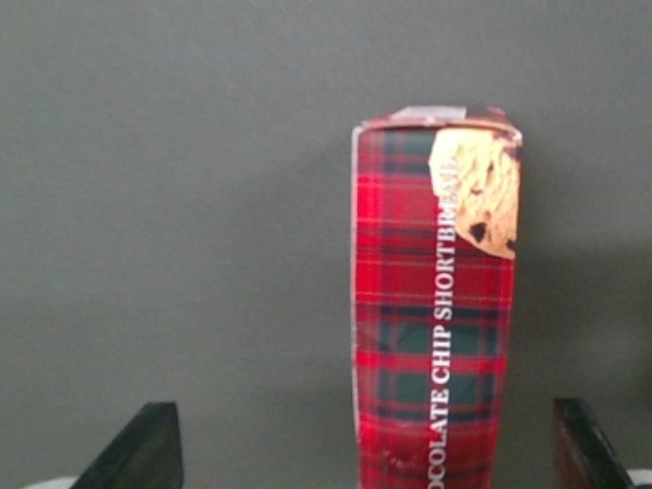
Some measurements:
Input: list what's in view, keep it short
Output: shortbread box, two gripper fingers, grey surface
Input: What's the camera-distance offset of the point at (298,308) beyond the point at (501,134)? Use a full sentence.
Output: The camera's distance to the point at (298,308) is greater than its distance to the point at (501,134) by 10.6 cm.
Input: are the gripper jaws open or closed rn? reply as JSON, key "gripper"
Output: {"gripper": "open"}
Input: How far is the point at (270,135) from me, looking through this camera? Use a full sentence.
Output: Along the camera's viewing axis, the point at (270,135) is 23.8 cm out.
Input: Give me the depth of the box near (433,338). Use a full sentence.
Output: Judging by eye, the box near (433,338) is 15.5 cm from the camera.
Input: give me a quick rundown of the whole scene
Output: A red tartan box of chocolate chip shortbread sits against a plain grey surface, right of center, with its lower end cut off by the frame. Two dark gripper fingers poke in at the bottom, one on either side of the box. Nothing else is on the surface in view.
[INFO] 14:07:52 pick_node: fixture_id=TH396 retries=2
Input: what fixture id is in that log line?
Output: TH396
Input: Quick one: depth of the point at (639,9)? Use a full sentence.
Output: Seen from the camera, the point at (639,9) lies at a depth of 20.7 cm.
